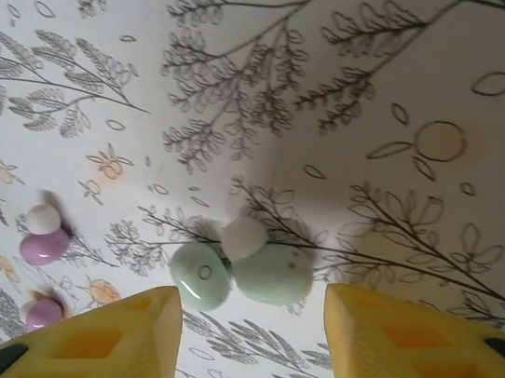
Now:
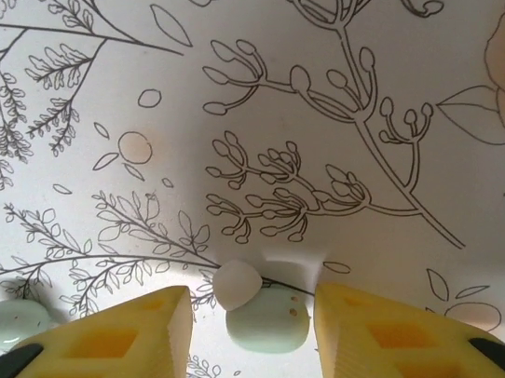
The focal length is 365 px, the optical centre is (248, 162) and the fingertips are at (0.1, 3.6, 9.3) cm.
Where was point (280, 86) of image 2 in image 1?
out of view
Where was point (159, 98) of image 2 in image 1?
out of view
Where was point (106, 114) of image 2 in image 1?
[416, 96]
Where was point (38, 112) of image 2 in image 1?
[319, 81]
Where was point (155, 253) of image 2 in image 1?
[408, 261]
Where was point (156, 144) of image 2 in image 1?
[474, 142]
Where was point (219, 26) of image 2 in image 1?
out of view
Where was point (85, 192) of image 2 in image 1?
[344, 180]
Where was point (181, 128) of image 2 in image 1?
out of view
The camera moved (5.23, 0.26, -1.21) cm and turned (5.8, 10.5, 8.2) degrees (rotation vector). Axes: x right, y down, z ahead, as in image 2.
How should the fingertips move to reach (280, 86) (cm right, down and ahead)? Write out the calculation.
Match in image 1: out of view, so can't triangulate
Depth by eye ≈ 7.7 cm
Right of the camera = (x - centre x) × depth / focal length = (280 - 248) × 7.7 / 365 = 0.7 cm
Down from the camera = (y - centre y) × depth / focal length = (86 - 162) × 7.7 / 365 = -1.6 cm
Offset = (right, down, depth) - fingertips = (0.7, -1.6, 7.7) - (0.1, 3.6, 9.3) = (0.6, -5.2, -1.6) cm
If I closed now, would that point be between the fingertips? no
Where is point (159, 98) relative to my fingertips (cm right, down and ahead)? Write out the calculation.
Match in image 1: out of view, so can't triangulate
Depth by eye ≈ 8.4 cm
Right of the camera = (x - centre x) × depth / focal length = (159 - 248) × 8.4 / 365 = -2.0 cm
Down from the camera = (y - centre y) × depth / focal length = (98 - 162) × 8.4 / 365 = -1.5 cm
Offset = (right, down, depth) - fingertips = (-2.0, -1.5, 8.4) - (0.1, 3.6, 9.3) = (-2.1, -5.1, -0.9) cm
If I closed now, would that point be between the fingertips? no
